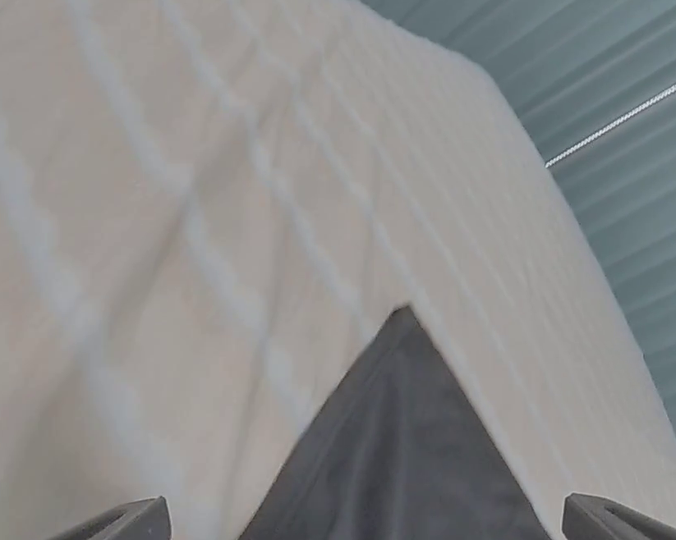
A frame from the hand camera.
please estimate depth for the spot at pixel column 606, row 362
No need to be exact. About 26 inches.
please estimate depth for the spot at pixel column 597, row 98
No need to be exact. About 46 inches.
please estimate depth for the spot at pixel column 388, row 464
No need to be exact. About 8 inches.
